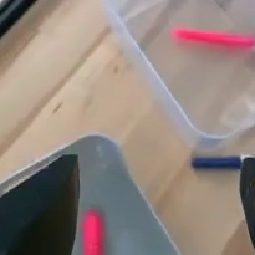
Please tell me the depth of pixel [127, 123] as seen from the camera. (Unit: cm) Roughly 41.1 centimeters from the viewpoint.
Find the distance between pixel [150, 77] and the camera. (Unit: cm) Its depth is about 40.5 centimeters.
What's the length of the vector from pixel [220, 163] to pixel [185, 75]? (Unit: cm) Looks like 10.2 centimeters.
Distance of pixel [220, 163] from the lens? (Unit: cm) 38.5 centimeters, roughly.
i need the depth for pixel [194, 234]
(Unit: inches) 14.6 inches or so.
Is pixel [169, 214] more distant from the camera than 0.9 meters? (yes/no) no
